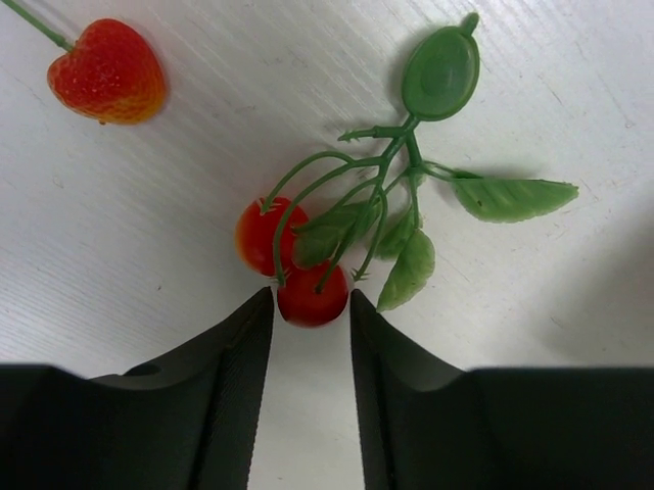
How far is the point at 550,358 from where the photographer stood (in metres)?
0.171

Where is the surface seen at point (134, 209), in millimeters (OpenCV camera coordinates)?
(-64, -14, 131)

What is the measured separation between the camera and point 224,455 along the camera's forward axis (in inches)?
3.06

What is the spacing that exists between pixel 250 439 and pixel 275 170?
0.077 meters

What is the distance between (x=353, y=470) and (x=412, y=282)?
0.144 m

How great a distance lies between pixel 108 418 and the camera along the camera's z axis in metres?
0.043

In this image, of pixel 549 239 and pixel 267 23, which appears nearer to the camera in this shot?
pixel 267 23

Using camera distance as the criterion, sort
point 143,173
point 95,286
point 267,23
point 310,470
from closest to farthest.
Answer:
point 267,23, point 143,173, point 95,286, point 310,470

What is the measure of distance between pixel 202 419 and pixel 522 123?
112 millimetres

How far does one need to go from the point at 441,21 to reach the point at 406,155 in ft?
0.118

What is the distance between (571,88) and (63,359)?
0.215 metres

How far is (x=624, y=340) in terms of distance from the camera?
0.164 m

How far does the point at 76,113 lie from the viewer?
0.374 ft

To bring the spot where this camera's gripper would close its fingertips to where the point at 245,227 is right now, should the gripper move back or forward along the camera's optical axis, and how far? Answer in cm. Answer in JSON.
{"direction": "back", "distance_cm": 2.4}

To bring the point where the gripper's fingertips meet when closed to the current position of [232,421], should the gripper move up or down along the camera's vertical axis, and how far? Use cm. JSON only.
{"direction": "down", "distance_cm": 1.9}

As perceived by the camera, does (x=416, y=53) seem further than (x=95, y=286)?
No

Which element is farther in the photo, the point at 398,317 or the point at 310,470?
the point at 310,470

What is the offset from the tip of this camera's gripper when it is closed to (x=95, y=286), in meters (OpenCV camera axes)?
(-0.081, -0.003, 0.000)

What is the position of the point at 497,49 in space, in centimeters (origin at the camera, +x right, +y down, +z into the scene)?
(4.5, -5.3, 10.4)

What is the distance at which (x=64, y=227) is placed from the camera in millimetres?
135

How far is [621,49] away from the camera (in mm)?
104

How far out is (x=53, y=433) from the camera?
0.035 meters

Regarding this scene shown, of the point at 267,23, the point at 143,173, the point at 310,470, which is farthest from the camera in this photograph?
the point at 310,470

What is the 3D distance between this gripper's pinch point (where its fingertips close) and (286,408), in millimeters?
75

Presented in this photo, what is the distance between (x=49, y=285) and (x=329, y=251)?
109 mm

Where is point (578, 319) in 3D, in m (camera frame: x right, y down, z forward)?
(0.100, 0.027, 0.157)

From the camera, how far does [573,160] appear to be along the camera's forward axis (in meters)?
0.121
